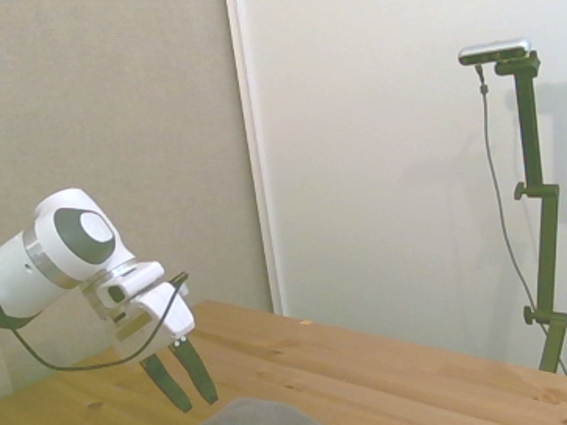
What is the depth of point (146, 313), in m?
0.81
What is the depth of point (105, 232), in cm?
79.0
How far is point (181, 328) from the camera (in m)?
0.79
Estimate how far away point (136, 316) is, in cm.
83.7
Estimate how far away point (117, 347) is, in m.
0.92
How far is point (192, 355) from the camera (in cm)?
82.8
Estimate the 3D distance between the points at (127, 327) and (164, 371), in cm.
8.8
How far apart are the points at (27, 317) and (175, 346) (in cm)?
18.6
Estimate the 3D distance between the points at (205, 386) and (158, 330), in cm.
10.0
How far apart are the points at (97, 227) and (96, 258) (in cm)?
4.7
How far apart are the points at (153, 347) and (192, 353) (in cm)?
5.7
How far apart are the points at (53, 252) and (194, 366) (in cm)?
23.6
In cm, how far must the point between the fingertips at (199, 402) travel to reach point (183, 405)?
4.1
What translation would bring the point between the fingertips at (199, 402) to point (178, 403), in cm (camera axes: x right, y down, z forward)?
-3.3, 0.9, 2.5
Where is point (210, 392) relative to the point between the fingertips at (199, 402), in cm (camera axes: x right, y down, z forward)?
2.1, -2.3, -3.8
